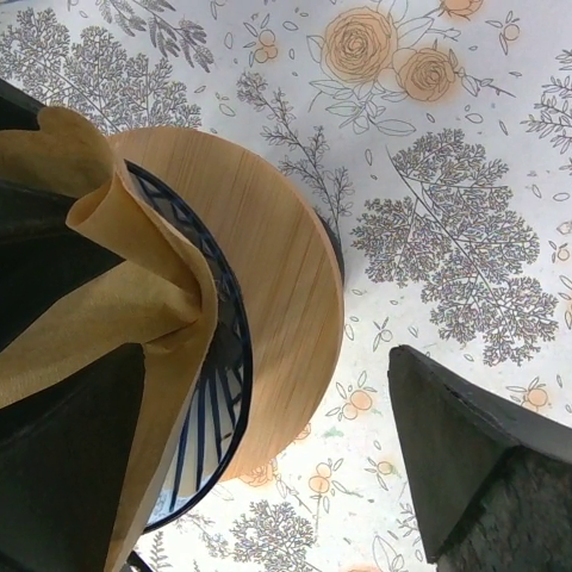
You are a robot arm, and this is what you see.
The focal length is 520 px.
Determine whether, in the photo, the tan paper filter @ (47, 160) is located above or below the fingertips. Above.
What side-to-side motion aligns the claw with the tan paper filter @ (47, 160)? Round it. 5 cm to the left.
